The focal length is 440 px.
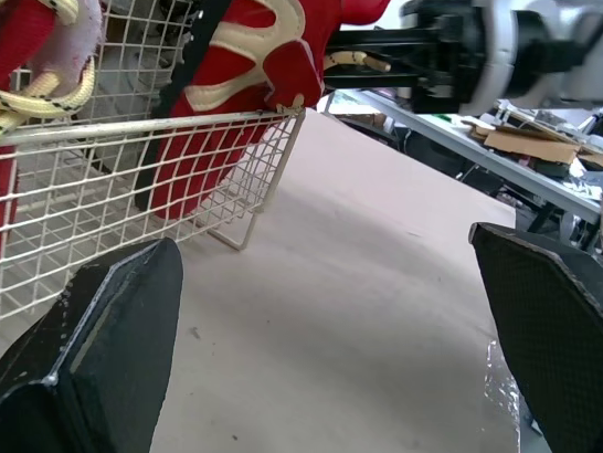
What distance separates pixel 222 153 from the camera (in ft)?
0.758

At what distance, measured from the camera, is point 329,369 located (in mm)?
234

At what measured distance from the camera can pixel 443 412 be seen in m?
0.238

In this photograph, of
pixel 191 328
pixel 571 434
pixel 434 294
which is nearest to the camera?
pixel 571 434

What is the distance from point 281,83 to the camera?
20.9cm

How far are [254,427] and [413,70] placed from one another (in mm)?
191

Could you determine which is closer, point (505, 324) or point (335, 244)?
point (505, 324)

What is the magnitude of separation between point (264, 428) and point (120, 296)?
0.142m

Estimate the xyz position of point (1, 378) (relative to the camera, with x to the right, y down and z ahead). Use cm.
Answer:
(-4.0, 2.0, 5.6)

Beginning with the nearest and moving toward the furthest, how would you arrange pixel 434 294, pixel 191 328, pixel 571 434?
pixel 571 434 → pixel 191 328 → pixel 434 294

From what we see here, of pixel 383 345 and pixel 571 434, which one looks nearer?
pixel 571 434

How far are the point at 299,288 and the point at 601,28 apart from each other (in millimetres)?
231

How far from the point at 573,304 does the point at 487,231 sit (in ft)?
0.085

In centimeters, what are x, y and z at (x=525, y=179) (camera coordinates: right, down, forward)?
(59.0, -12.4, 117.0)

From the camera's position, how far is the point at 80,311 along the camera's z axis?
0.062 m

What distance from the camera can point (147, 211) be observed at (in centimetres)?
21.7

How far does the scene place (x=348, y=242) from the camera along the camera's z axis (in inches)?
14.94

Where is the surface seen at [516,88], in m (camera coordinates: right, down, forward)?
(0.123, -0.079, 0.253)

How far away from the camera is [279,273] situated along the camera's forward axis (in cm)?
29.5

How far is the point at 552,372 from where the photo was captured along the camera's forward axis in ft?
0.234

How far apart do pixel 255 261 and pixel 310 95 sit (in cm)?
12.7

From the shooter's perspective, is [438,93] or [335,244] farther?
[335,244]
